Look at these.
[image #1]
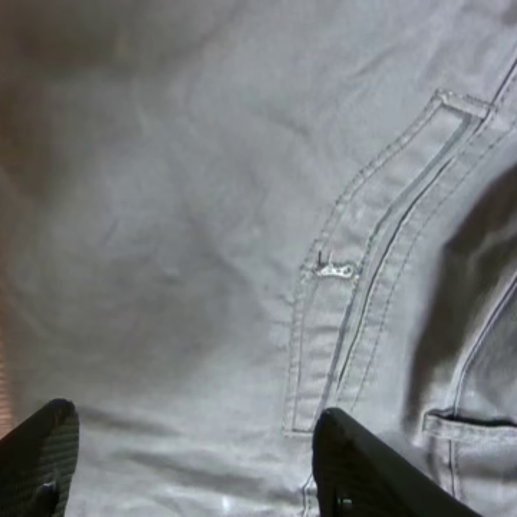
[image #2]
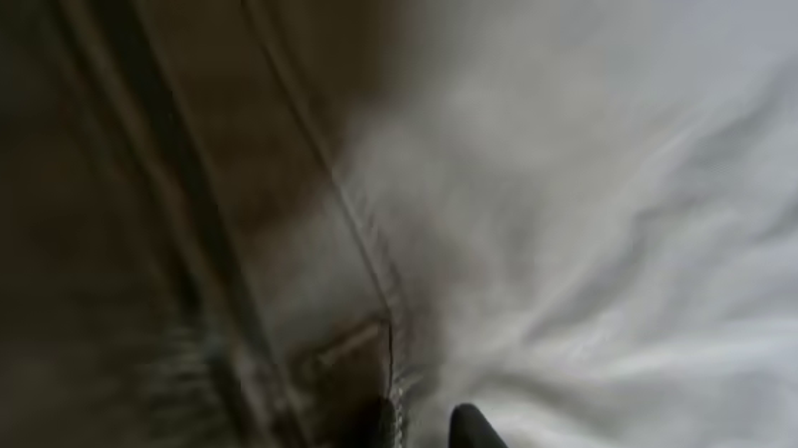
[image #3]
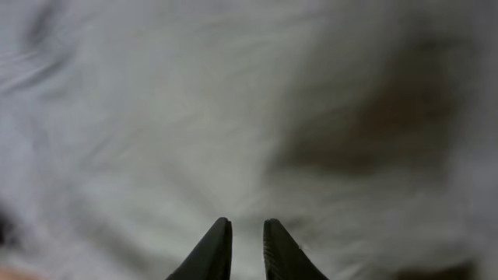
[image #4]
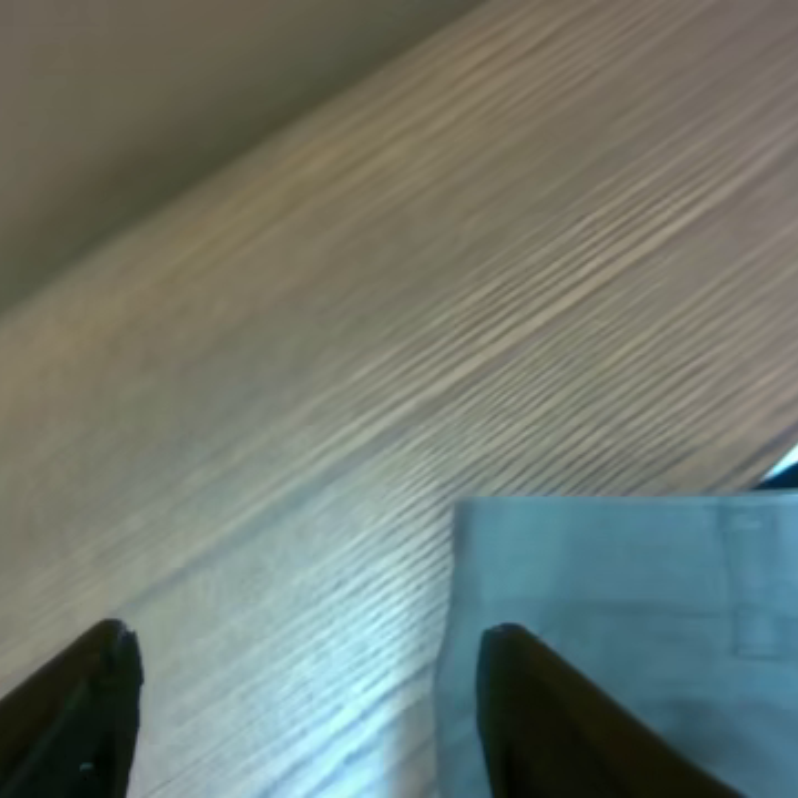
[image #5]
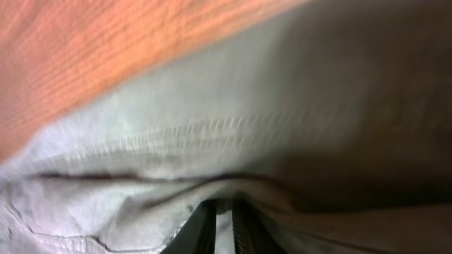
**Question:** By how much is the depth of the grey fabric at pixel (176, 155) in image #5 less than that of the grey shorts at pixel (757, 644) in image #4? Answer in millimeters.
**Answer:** 126 millimeters

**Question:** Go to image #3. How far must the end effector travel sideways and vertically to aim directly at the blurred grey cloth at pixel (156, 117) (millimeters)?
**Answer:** 60 millimeters left, then 15 millimeters up

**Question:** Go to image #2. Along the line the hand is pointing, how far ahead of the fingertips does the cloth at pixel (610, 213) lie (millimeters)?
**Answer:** 33 millimeters

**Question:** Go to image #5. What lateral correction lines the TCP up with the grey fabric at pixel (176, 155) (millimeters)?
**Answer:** 23 millimeters left

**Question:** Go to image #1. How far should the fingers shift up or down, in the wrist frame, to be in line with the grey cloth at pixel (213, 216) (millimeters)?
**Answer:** 6 millimeters up

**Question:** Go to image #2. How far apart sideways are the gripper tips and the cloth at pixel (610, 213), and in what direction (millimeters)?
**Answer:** 45 millimeters right

